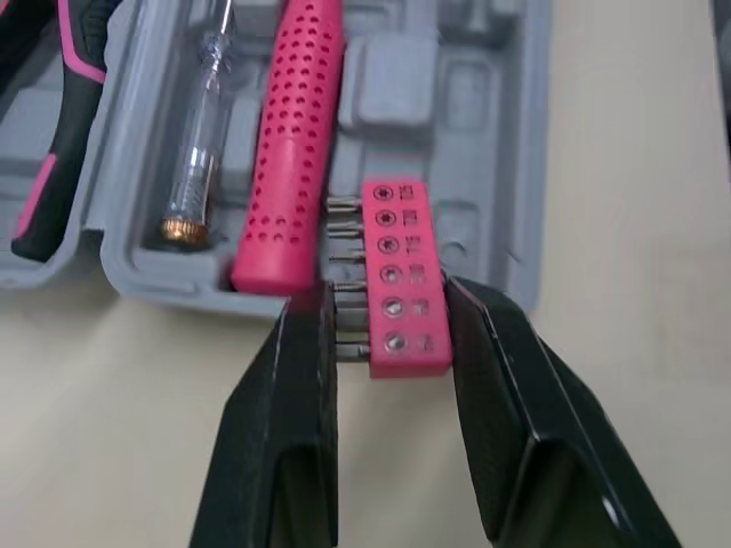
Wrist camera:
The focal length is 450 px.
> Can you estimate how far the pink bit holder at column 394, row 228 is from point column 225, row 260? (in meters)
0.052 meters
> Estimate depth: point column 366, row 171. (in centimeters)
13.7 centimeters
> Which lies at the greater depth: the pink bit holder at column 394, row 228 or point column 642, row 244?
Point column 642, row 244
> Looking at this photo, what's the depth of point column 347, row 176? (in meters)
0.135 meters
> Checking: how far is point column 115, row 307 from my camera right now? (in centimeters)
14.7 centimeters
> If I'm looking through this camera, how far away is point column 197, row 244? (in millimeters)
133 millimeters
